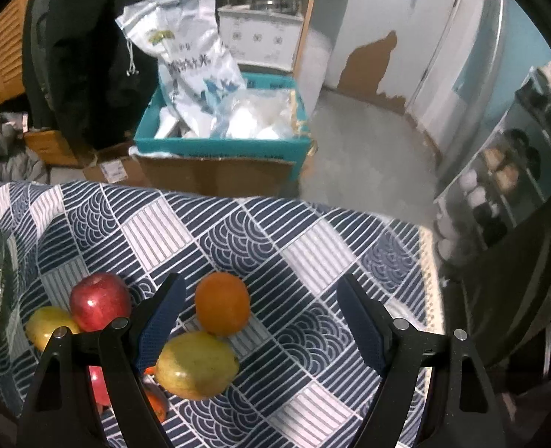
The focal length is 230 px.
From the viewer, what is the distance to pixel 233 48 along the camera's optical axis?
0.476m

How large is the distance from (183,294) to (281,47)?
0.632 meters

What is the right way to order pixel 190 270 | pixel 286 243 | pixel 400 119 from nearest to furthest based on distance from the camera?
1. pixel 190 270
2. pixel 286 243
3. pixel 400 119

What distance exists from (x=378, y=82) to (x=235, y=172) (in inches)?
55.45

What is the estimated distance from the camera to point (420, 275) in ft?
0.913

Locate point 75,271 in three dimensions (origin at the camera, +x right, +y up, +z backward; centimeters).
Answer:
(-25.7, -6.5, -20.8)

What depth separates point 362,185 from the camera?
0.926 meters

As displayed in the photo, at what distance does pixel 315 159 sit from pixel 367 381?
0.882 metres

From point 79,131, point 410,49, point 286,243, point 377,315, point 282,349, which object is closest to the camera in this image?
point 377,315

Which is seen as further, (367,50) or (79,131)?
(367,50)

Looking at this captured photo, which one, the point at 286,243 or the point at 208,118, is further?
the point at 208,118

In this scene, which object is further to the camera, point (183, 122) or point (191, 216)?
point (183, 122)

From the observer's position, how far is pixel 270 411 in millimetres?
192

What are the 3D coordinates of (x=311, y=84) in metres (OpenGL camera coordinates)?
(0.172, 0.623, -0.888)

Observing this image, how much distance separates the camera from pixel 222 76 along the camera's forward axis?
44.4 centimetres

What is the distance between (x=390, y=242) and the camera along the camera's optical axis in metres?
0.302

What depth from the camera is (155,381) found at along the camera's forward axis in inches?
7.24

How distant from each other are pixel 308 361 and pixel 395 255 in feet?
0.616

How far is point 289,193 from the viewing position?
0.826 metres

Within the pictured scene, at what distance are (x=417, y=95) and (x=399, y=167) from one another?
770 millimetres

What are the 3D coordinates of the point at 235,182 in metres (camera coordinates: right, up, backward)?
(-0.088, 0.092, -0.495)

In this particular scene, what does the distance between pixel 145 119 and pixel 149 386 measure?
473 millimetres

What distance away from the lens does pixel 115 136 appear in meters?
0.647
